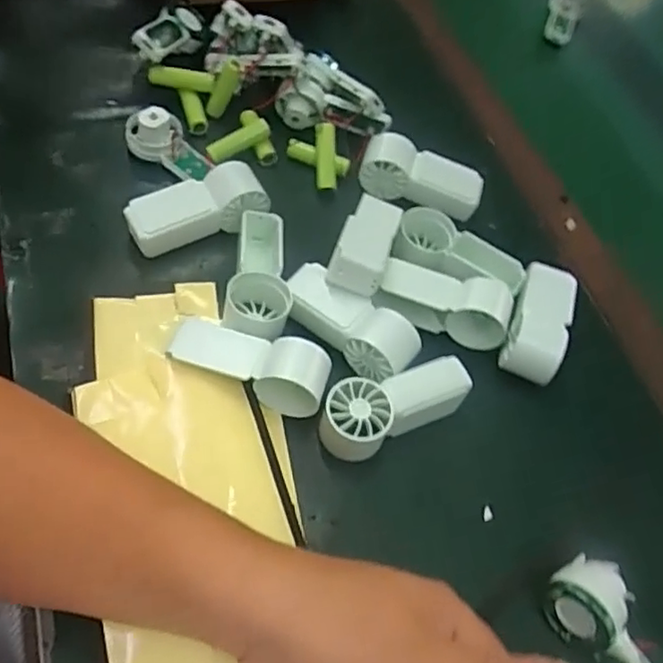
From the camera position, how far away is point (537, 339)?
40.5 cm

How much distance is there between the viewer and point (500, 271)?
43.7 cm

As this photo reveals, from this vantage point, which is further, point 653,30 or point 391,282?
point 653,30

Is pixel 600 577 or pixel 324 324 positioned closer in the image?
pixel 600 577

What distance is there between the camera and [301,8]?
2.005ft

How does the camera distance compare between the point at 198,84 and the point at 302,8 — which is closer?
the point at 198,84

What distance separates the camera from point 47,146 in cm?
47.0

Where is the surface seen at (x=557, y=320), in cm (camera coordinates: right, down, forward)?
(15.1, -0.7, 41.9)

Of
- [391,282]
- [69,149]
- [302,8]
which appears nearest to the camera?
[391,282]

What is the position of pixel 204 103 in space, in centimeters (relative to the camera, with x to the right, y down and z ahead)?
(-10.3, -18.5, 51.2)

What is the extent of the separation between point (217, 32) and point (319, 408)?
34.4cm

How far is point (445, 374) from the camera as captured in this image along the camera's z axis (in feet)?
1.244

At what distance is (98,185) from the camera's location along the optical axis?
0.458 meters

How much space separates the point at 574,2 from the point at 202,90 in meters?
0.457

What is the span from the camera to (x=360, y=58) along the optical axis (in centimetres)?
69.9

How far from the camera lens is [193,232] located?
42.4 cm

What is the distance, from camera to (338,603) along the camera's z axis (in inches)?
9.29

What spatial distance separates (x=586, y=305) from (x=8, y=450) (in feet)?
1.180

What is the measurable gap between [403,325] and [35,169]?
0.295 meters

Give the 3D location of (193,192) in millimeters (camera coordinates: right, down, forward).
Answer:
(-93, -94, 426)

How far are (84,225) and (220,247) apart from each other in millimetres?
94

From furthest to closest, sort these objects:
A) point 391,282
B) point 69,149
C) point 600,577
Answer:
point 69,149 → point 391,282 → point 600,577

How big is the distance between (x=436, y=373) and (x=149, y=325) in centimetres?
18.0
